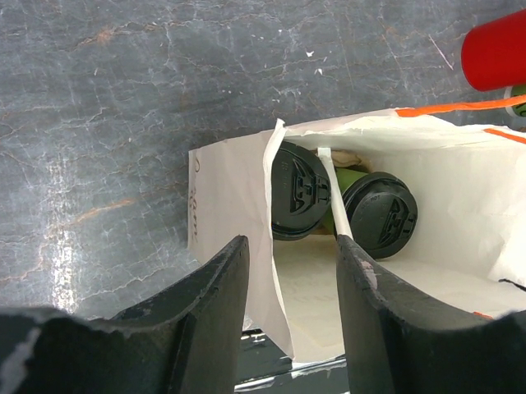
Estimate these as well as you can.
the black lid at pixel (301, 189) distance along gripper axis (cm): 11.9
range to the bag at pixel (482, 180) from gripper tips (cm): 21.8
